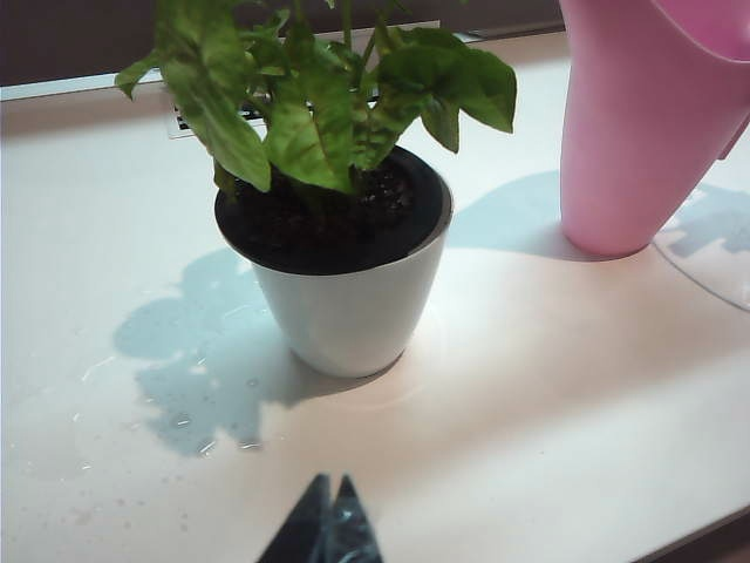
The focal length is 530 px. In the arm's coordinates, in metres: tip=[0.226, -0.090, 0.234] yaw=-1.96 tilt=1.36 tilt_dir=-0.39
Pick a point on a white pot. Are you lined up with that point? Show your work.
White pot: pixel (350, 305)
Going straight down, the gripper lands: below the picture
Offset right in the picture: about -0.012 m
Offset up in the picture: about 0.168 m
Picture right, in the arm's axes = (cos(yaw), sin(yaw)) = (cos(-1.96), sin(-1.96)) = (-0.379, -0.925)
Picture up, in the arm's axes = (-sin(yaw), cos(yaw)) = (0.925, -0.379)
Move = offset right * picture right + offset up * picture up = -0.012 * (-0.379, -0.925) + 0.168 * (0.925, -0.379) = (0.160, -0.053) m
Goal = tip + move = (0.226, -0.090) + (0.160, -0.053) = (0.386, -0.143) m
Length of the move = sqrt(0.160^2 + (-0.053)^2) = 0.169 m
Lined up (within 0.02 m)? 0.169 >= 0.02, so no
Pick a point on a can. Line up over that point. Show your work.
Can: pixel (639, 117)
Going straight down, the gripper lands: below the picture
Offset right in the picture: about 0.178 m
Offset up in the picture: about 0.304 m
Picture right, in the arm's axes = (cos(yaw), sin(yaw)) = (cos(-1.96), sin(-1.96)) = (-0.379, -0.925)
Picture up, in the arm's axes = (-sin(yaw), cos(yaw)) = (0.925, -0.379)
Move = offset right * picture right + offset up * picture up = 0.178 * (-0.379, -0.925) + 0.304 * (0.925, -0.379) = (0.214, -0.280) m
Goal = tip + move = (0.226, -0.090) + (0.214, -0.280) = (0.440, -0.370) m
Length of the move = sqrt(0.214^2 + (-0.280)^2) = 0.352 m
Already lined up (within 0.02 m)? 0.352 >= 0.02, so no
